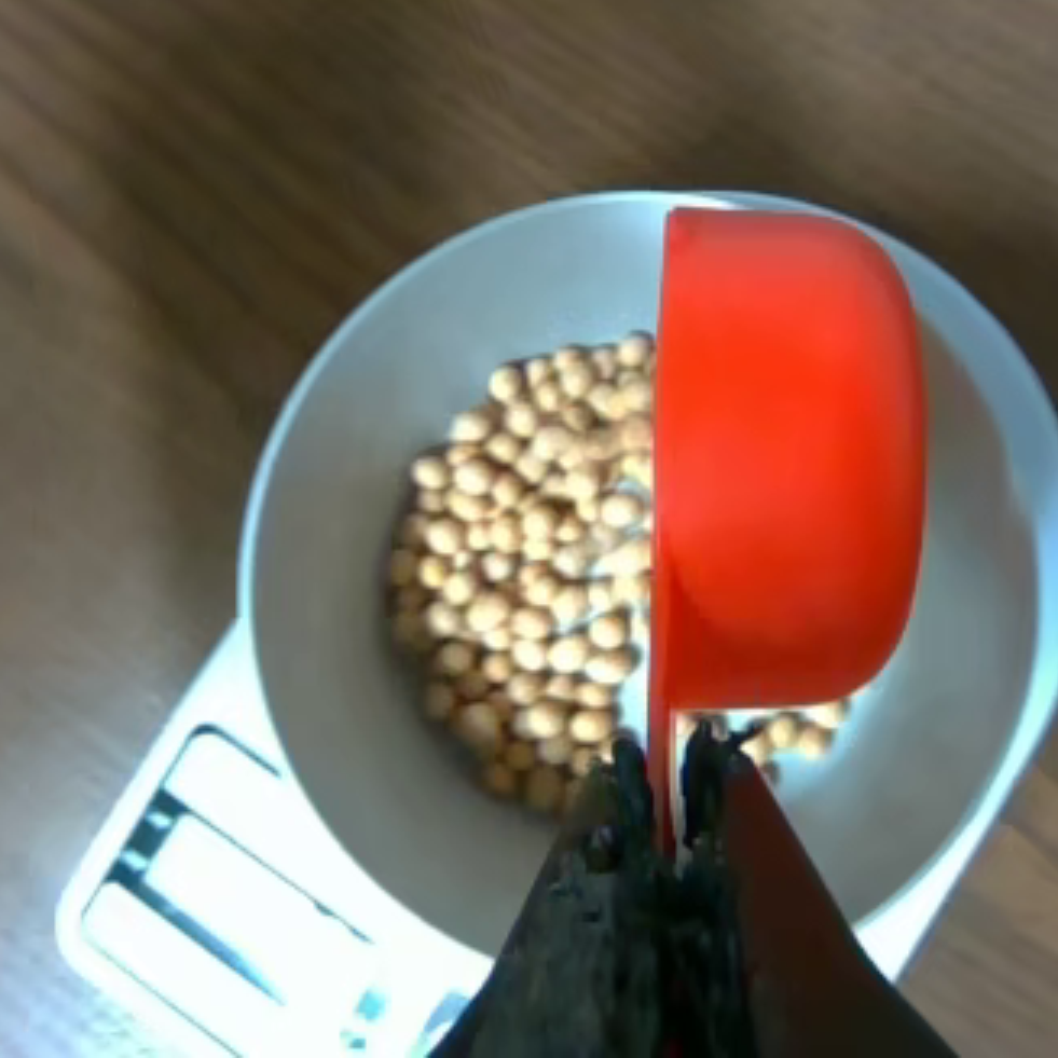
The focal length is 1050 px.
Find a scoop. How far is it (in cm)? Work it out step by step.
Pixel: (791, 373)
Edges: (658, 506), (924, 511)
Size in pixels = √((924 - 658)² + (511 - 506)²) = 266 px
True size ≈ 2.6 cm
Depth = focal length × true size / size in pixels = 1050 × 2.6 / 266 = 10.3 cm
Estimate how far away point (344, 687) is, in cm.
17.5
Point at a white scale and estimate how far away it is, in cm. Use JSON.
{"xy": [208, 933], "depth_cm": 22.0}
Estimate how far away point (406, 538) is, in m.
0.20
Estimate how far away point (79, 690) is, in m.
0.24
